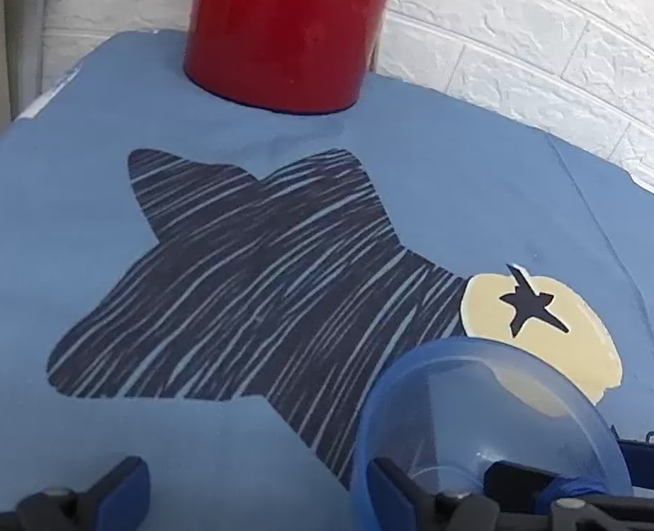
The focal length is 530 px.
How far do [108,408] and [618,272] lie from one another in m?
0.340

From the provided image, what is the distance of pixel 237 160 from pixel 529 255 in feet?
0.608

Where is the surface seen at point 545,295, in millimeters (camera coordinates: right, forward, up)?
(128, 291, -14)

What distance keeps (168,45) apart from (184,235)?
24.8 centimetres

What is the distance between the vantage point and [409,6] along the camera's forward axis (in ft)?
1.398

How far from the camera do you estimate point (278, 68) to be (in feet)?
1.133

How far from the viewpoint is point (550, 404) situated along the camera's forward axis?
0.581 feet

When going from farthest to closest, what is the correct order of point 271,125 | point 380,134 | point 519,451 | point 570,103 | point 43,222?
point 570,103, point 380,134, point 271,125, point 43,222, point 519,451

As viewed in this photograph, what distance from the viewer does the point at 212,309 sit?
0.213 metres

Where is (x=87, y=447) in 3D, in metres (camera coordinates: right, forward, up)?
(-0.079, 0.156, -0.059)

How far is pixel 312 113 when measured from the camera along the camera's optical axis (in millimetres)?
370

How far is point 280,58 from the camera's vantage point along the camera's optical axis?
34.1 cm

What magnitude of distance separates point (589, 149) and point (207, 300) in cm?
46.3

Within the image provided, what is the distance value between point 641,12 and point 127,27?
0.484m

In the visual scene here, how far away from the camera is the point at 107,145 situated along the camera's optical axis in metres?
0.280

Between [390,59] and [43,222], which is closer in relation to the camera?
[43,222]

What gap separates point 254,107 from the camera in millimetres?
355

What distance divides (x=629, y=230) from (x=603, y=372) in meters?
0.199

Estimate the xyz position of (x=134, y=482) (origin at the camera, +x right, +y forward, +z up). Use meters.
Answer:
(-0.047, 0.115, -0.052)

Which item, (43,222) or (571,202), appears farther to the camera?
(571,202)

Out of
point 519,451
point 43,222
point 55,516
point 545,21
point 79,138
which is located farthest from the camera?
point 545,21

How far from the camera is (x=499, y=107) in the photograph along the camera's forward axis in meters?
0.487

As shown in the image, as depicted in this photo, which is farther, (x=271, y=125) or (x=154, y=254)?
(x=271, y=125)
